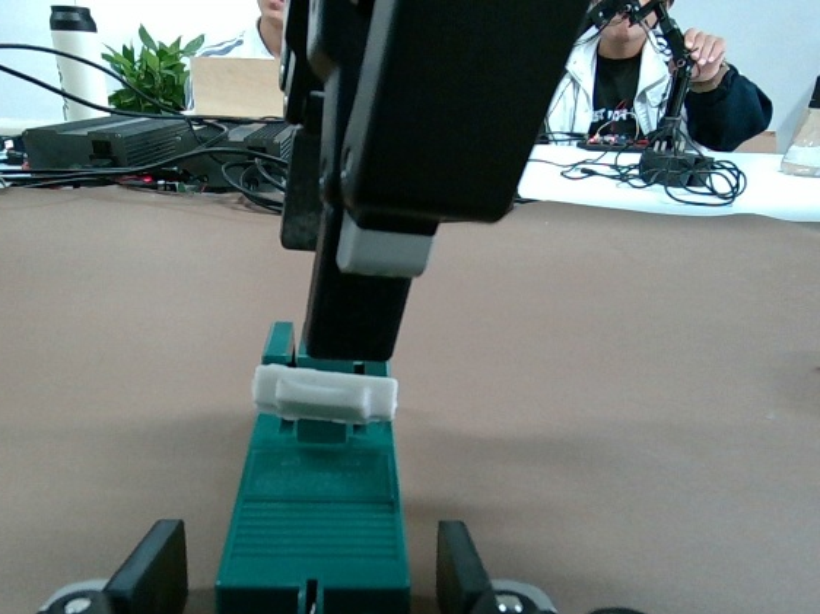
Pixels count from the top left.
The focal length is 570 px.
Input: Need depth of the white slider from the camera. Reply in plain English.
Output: Maybe 5.7 inches.
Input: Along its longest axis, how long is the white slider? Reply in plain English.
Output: It comes to about 1.5 inches.
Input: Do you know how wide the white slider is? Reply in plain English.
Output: I'd say 0.5 inches.
